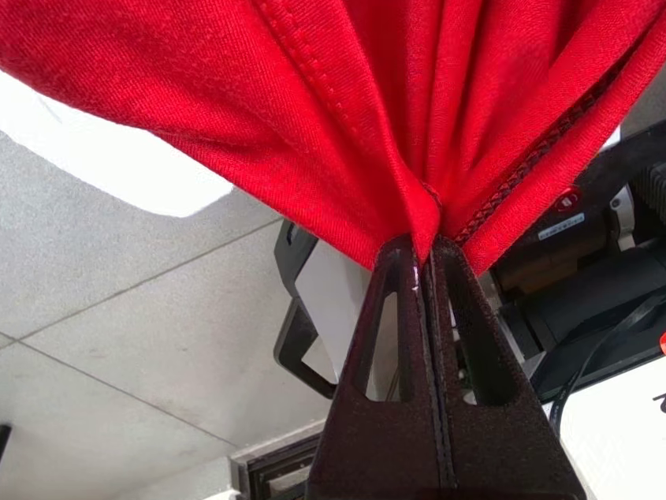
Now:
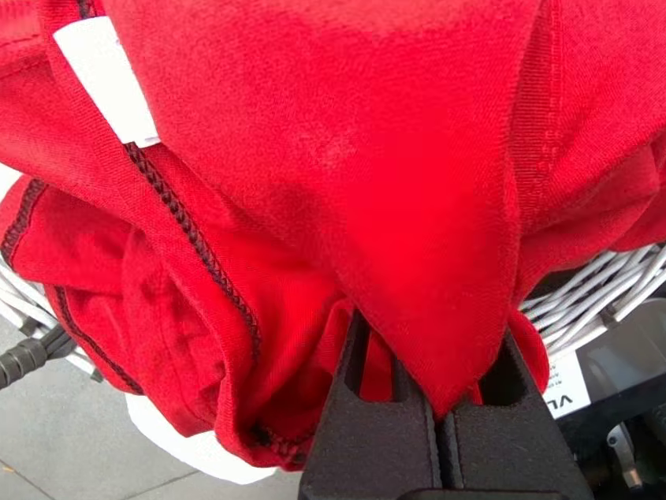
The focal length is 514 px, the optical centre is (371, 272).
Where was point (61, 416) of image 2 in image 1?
out of view
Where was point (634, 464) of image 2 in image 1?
[633, 230]
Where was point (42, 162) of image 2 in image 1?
out of view
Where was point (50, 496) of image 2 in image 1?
out of view
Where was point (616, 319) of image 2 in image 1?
out of view
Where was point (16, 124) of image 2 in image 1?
out of view
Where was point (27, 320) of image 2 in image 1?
out of view
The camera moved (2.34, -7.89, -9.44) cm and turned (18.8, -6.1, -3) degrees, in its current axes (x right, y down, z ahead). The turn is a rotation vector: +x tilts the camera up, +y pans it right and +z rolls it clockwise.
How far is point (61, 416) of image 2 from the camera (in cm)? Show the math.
Match in image 1: out of view, so can't triangulate
Depth by eye: about 70.8 cm
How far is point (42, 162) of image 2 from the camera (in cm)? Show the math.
Match in image 1: out of view, so can't triangulate
Depth by eye: about 13.5 cm
